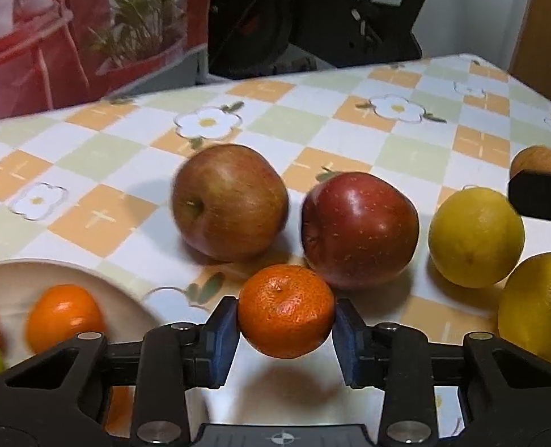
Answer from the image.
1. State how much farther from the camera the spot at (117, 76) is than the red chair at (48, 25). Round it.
Behind the red chair at (48, 25), at a greater camera distance, sits the spot at (117, 76), by 25 cm.
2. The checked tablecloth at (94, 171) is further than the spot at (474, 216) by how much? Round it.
The checked tablecloth at (94, 171) is more remote from the camera than the spot at (474, 216) by 9 cm.
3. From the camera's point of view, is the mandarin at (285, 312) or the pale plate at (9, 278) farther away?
Comparing how far the pale plate at (9, 278) and the mandarin at (285, 312) are from the camera, the farther is the pale plate.
